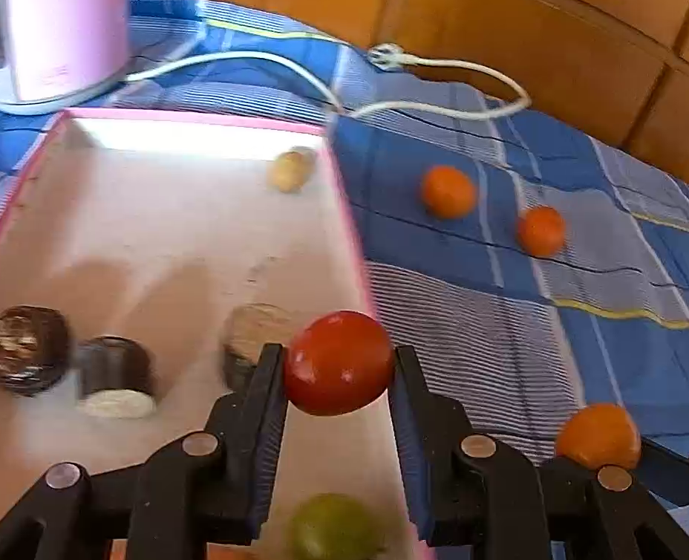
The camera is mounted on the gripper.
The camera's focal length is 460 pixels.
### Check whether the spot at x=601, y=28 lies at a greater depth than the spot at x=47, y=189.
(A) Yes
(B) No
A

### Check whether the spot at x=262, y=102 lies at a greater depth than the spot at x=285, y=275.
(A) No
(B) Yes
B

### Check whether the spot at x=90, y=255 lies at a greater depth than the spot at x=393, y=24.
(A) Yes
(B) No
B

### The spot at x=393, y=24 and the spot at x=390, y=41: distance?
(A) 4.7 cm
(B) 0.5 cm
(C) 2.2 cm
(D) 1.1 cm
C

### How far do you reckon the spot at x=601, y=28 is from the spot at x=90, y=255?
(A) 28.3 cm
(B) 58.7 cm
B

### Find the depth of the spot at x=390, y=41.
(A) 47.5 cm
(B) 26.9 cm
A

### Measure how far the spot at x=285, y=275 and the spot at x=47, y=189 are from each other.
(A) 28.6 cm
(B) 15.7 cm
B

